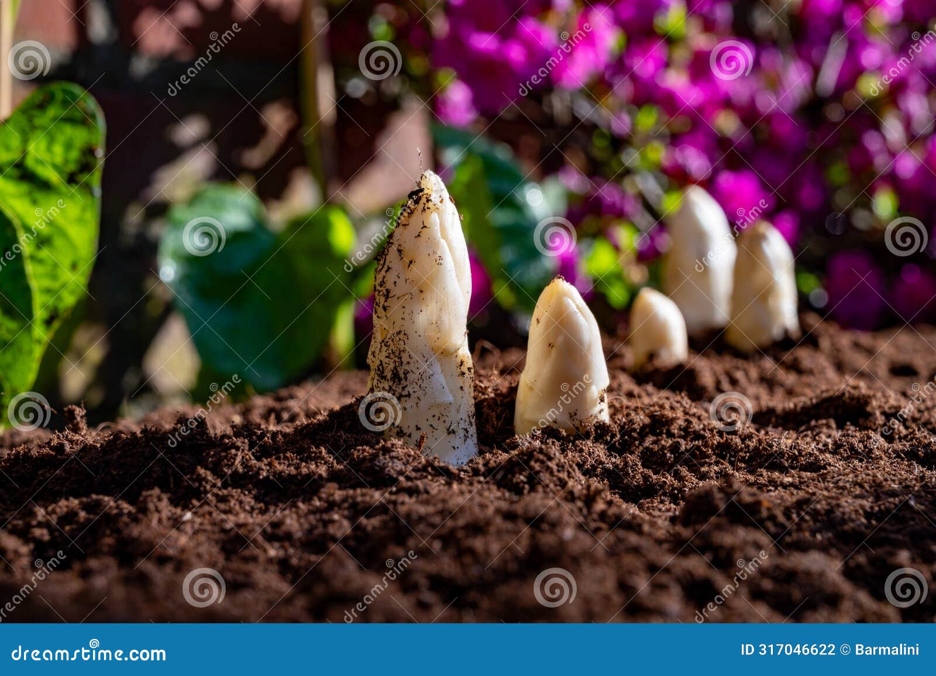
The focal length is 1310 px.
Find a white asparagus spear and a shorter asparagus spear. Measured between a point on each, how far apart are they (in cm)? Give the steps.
White asparagus spear: pixel (426, 326), depth ≈ 28.2 cm
Shorter asparagus spear: pixel (563, 365), depth ≈ 28.8 cm
Gap in the image plane ≈ 3.1 cm
Depth gap = 28.8 − 28.2 = 0.6 cm
Distance = √(gap in the image plane² + depth gap²) = √(3.1² + 0.6²) = 3.2 cm
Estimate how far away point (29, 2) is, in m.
0.39
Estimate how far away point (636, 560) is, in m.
0.24
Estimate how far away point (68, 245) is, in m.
0.33
